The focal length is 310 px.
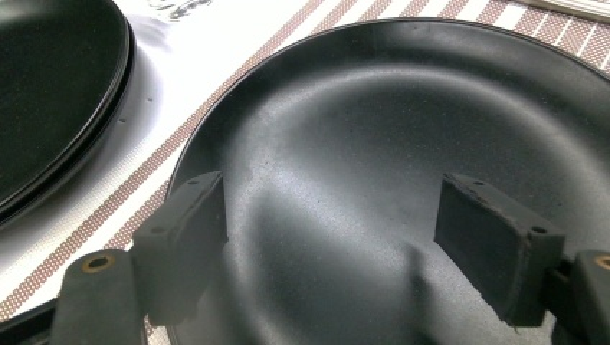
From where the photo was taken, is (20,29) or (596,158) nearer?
(596,158)

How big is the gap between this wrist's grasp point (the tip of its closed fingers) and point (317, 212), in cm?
4.0

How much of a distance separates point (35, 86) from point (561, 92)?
31.3 cm

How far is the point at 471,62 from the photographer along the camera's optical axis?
164 mm

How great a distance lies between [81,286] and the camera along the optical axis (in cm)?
5.5

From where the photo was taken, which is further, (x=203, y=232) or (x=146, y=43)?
(x=146, y=43)

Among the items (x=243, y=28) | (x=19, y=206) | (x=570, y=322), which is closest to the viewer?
(x=570, y=322)

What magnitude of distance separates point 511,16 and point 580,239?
5.78 inches

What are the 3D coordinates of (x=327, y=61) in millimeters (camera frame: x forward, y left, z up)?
(179, -13, 63)

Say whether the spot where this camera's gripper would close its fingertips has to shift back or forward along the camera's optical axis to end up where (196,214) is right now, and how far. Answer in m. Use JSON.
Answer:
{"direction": "back", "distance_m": 0.035}

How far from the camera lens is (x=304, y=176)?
0.16 meters

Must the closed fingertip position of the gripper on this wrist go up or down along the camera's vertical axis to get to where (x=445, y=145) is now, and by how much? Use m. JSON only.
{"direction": "up", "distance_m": 0.019}

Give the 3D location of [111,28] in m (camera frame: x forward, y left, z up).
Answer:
(0.206, 0.128, 0.096)

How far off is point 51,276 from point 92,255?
0.462 feet

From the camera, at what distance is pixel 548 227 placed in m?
0.07

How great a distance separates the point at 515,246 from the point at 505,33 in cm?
13.7

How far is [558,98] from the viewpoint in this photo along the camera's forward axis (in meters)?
0.14

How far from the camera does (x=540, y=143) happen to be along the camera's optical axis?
14.4 centimetres

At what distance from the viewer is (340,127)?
16.9 cm

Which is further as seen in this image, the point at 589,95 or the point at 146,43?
the point at 146,43

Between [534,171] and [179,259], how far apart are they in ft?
0.49

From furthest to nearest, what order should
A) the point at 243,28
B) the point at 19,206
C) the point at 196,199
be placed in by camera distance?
the point at 243,28, the point at 19,206, the point at 196,199

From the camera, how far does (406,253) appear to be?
0.443 feet

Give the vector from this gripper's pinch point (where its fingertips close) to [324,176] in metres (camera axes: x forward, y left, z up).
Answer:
(0.046, -0.001, 0.004)

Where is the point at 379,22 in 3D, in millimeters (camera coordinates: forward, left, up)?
(175, -42, 84)

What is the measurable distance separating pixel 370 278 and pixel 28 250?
0.19m

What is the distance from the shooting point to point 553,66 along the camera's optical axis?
14.7 centimetres
